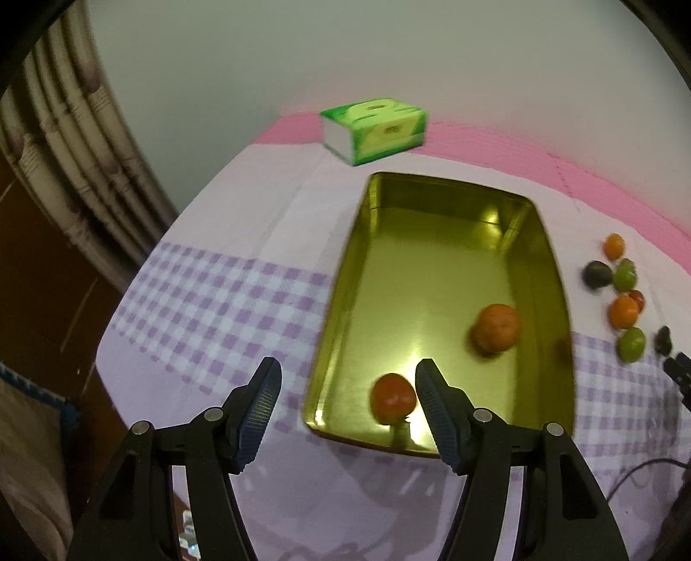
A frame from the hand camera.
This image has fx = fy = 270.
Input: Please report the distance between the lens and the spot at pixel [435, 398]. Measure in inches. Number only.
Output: 3.4
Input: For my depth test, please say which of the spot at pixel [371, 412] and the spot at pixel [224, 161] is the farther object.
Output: spot at pixel [224, 161]
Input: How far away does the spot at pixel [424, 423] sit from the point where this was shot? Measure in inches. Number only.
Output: 6.5
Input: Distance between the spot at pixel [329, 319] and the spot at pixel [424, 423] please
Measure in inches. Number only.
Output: 3.9
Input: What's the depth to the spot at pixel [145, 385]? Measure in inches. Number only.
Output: 7.6
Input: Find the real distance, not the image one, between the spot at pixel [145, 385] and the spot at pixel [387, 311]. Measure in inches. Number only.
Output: 9.5
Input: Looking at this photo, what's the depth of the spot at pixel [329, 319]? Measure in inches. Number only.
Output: 6.5
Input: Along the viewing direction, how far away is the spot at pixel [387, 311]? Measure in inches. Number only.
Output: 8.4
